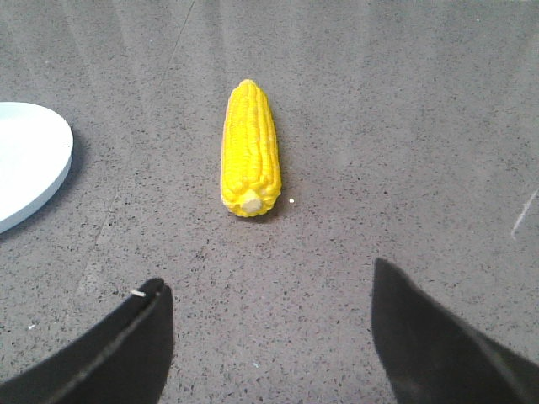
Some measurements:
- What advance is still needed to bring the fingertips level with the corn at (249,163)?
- 0.21 m
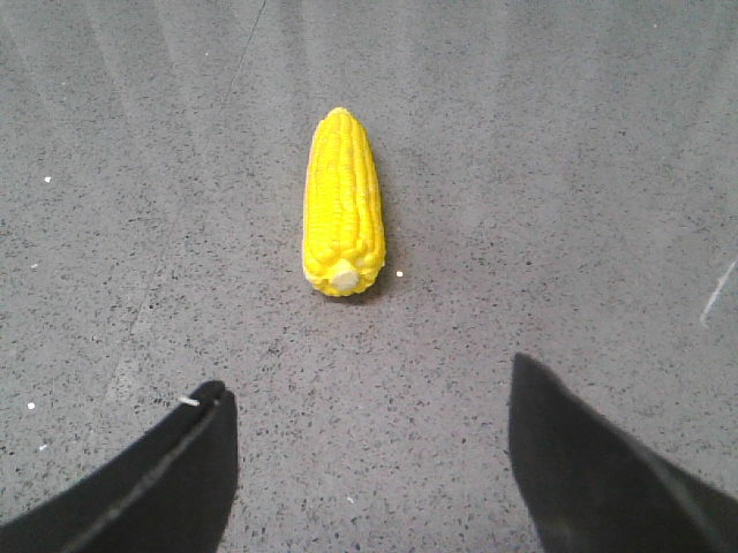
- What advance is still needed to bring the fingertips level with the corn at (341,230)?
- 0.20 m
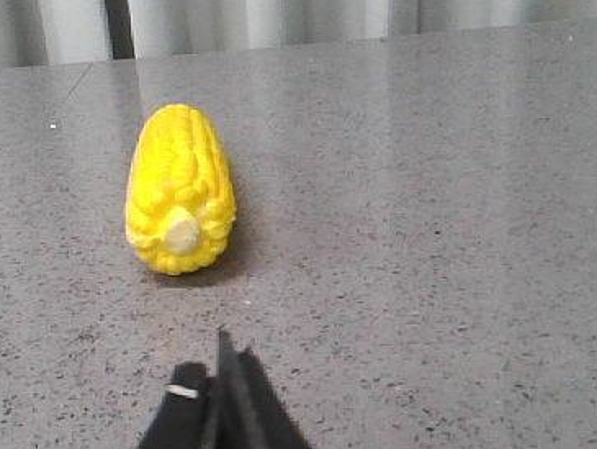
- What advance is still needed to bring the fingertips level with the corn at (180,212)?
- 0.21 m
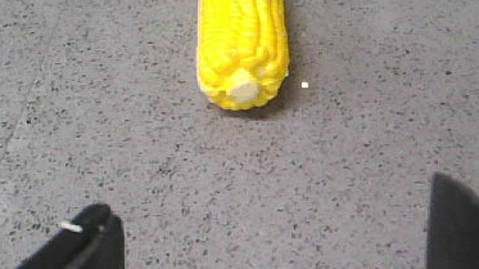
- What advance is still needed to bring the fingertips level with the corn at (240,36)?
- 0.21 m
